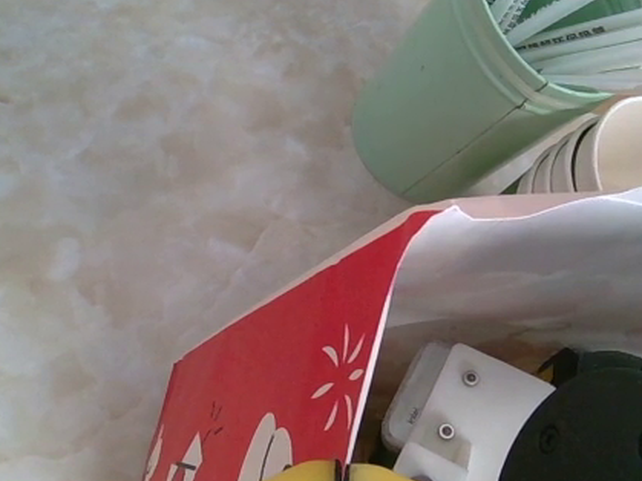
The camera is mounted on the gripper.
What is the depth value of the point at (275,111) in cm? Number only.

40.6

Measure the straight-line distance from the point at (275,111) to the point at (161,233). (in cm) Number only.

11.3

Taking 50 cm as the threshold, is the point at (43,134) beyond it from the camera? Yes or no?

No.

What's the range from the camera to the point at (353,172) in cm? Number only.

41.2

